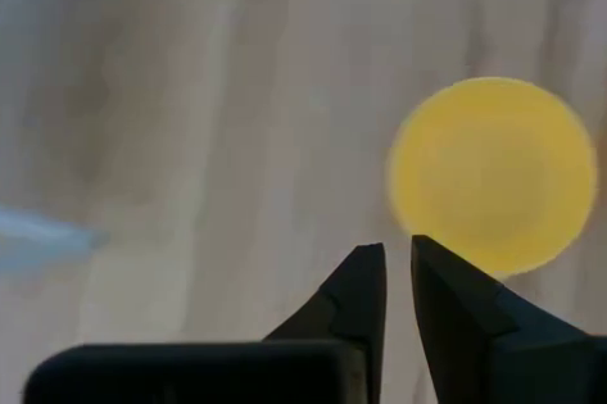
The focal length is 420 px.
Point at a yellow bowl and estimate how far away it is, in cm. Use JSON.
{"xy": [492, 168], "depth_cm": 29.0}
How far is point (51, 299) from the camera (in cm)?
35.7
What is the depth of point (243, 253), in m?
0.33
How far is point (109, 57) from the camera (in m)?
0.36
